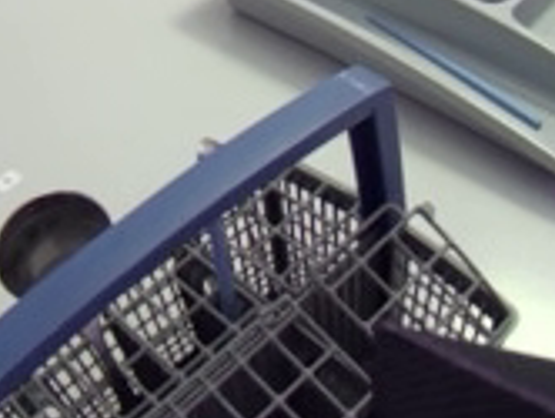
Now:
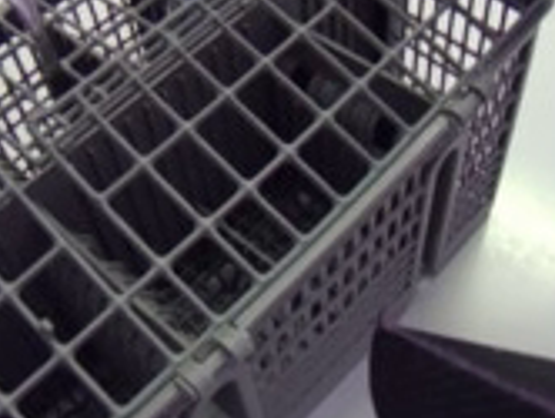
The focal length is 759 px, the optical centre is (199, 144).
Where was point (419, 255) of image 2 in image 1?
out of view
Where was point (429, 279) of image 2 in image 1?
out of view
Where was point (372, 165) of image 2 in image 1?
out of view
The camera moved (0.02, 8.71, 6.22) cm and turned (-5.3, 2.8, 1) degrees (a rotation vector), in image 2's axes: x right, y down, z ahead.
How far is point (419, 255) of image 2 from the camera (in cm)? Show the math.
Match in image 1: out of view, so can't triangulate
Depth by eye ≈ 26.7 cm
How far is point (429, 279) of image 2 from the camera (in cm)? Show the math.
Match in image 1: out of view, so can't triangulate
Depth by eye ≈ 29.7 cm
